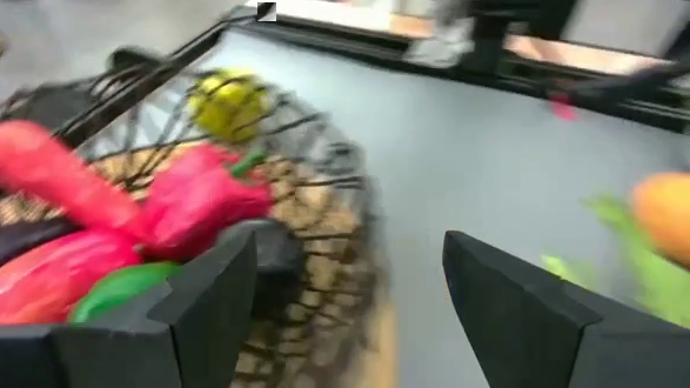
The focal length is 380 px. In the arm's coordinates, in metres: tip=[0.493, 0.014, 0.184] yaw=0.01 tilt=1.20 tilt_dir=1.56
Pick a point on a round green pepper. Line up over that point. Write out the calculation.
Round green pepper: at (132, 280)
Going straight down, the gripper lands at: (334, 360)
Gap right in the image ≈ -0.105 m
Gap up in the image ≈ 0.047 m
Image right, in the arm's axes = (cos(yaw), sin(yaw)) = (cos(0.01), sin(0.01)) = (1.000, 0.010)
Image up, in the arm's axes = (-sin(yaw), cos(yaw)) = (-0.010, 1.000)
Move = gap right × image right + gap up × image up = -0.105 × (1.000, 0.010) + 0.047 × (-0.010, 1.000) = (-0.105, 0.046) m
New position = tip + move = (0.493, 0.014) + (-0.105, 0.046) = (0.388, 0.060) m
Distance to move = √((-0.105)² + 0.046²) = 0.115 m
Lined up before the move (within 0.02 m)? 0.115 ≥ 0.02, so no
